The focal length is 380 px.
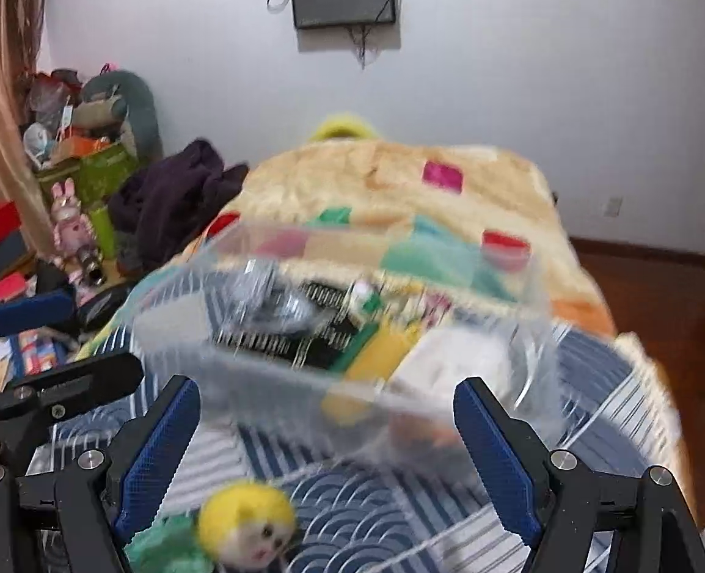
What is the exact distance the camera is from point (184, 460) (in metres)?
0.200

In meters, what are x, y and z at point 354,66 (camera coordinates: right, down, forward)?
(0.022, -0.869, 1.314)

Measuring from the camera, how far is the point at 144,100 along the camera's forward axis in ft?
4.537

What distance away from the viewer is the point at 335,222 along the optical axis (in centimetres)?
60.6

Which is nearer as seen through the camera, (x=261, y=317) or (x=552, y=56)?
(x=261, y=317)

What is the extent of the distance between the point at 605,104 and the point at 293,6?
1.318m

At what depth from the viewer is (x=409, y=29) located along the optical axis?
1194 mm

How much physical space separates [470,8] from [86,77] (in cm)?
187.3

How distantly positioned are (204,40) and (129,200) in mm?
964

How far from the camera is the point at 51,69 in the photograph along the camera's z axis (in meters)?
1.368

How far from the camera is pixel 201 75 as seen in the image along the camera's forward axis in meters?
1.389

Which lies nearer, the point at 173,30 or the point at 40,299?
the point at 40,299

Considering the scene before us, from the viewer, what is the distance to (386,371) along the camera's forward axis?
0.203 metres

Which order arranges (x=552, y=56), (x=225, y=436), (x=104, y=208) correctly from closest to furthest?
(x=225, y=436)
(x=104, y=208)
(x=552, y=56)

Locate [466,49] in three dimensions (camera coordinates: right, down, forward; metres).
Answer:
(0.456, -0.906, 1.203)

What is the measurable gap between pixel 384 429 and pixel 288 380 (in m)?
0.052

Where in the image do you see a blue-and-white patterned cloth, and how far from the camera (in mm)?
[397,566], 150 mm

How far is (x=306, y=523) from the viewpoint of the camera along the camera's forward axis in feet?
0.562
